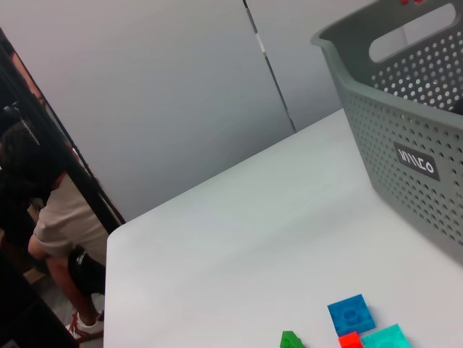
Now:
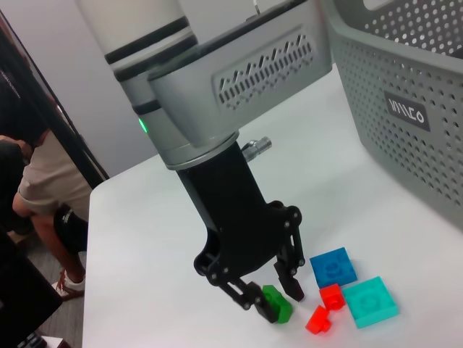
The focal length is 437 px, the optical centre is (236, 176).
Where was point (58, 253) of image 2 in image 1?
[72, 295]
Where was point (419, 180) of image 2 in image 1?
[432, 226]
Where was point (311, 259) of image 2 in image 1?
[329, 307]
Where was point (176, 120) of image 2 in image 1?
moved
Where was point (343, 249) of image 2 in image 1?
[360, 295]
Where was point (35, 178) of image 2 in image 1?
[50, 220]
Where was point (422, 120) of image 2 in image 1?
[431, 171]
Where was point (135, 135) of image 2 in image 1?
[150, 179]
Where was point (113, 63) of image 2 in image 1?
moved
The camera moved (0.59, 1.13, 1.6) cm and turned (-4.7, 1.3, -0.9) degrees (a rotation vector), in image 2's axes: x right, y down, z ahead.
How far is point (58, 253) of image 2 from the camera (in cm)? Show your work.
Match in image 1: (72, 295)
Lens distortion: small
With the camera's turn undone = (72, 295) rotated by (4.7, -1.3, 0.9) degrees = (62, 255)
Parallax in x = 62 − 58 = 4 px, too small to triangulate
Depth ≈ 160.0 cm
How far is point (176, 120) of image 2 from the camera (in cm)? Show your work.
Match in image 1: it moved, so can't triangulate
Depth ≈ 24.5 cm
